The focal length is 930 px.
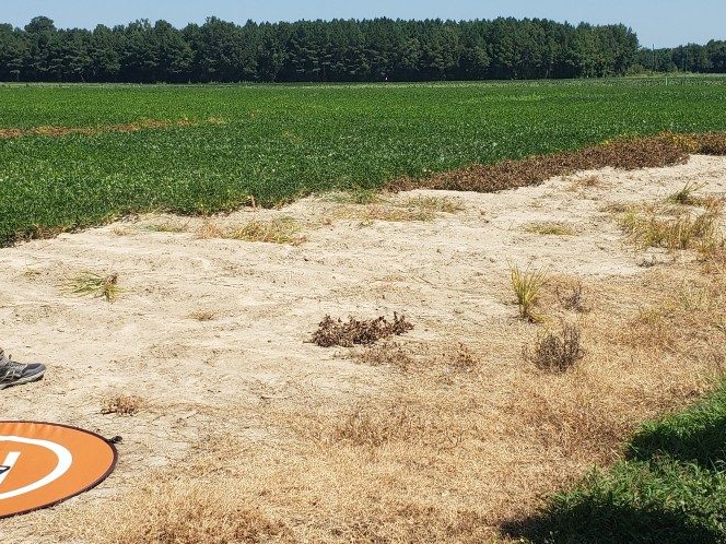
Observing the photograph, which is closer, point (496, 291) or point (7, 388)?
point (7, 388)

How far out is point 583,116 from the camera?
40700 mm

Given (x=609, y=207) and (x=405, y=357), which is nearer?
(x=405, y=357)

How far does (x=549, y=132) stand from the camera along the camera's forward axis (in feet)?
95.2

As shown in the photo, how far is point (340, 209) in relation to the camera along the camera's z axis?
46.8 feet

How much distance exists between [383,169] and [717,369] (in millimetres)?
11830

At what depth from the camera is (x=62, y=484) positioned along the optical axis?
15.6 ft

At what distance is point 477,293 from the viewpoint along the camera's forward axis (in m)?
9.12

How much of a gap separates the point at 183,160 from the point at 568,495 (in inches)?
722

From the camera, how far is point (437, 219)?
44.9 feet

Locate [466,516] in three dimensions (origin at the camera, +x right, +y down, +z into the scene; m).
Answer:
(0.49, 1.16, 4.45)

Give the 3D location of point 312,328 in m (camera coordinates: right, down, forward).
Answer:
(-0.43, 0.47, 7.82)

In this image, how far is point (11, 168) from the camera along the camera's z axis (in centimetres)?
2022

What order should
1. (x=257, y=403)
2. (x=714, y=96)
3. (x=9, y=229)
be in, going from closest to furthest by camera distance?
(x=257, y=403) → (x=9, y=229) → (x=714, y=96)

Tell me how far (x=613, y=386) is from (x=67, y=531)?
3734 mm

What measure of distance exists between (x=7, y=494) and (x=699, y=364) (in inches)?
192

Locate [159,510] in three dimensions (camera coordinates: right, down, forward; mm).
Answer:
(-973, 1137, 4437)

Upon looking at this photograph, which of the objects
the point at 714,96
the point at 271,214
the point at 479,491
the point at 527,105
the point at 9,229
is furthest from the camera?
the point at 714,96

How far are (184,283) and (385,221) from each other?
4.55 m

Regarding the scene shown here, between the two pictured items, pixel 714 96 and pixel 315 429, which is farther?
pixel 714 96

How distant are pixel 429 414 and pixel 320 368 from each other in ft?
3.86

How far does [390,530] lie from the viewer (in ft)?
14.1

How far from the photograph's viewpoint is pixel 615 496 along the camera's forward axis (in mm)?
4523
